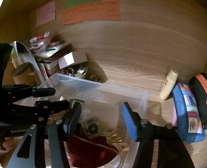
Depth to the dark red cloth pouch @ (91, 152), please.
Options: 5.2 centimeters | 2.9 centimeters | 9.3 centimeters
9.3 centimeters
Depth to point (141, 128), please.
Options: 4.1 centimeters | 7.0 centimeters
7.0 centimeters
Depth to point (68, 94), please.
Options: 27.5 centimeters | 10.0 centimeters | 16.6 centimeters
27.5 centimeters
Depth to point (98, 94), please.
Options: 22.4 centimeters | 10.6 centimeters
22.4 centimeters
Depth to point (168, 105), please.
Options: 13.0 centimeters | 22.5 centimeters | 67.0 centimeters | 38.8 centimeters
22.5 centimeters
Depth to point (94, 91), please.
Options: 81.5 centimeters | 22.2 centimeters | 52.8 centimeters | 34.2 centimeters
22.2 centimeters
